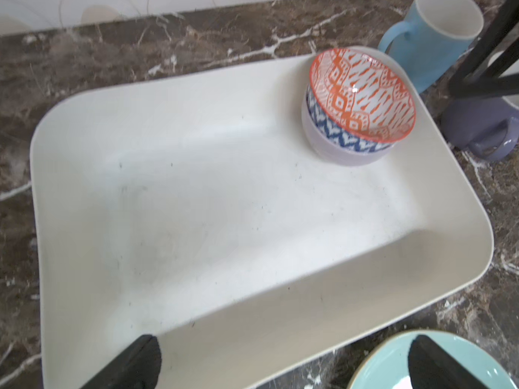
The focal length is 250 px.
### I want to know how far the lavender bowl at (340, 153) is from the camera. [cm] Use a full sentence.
The picture puts the lavender bowl at (340, 153) at a depth of 26cm.

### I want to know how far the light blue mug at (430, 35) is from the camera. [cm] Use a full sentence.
The picture puts the light blue mug at (430, 35) at a depth of 28cm.

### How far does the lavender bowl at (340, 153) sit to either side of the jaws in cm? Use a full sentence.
The lateral move that lines the hand up with the lavender bowl at (340, 153) is 6cm right.

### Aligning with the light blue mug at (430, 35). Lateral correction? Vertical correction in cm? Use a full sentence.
You point straight at the light blue mug at (430, 35) after moving 17cm right and 12cm up.

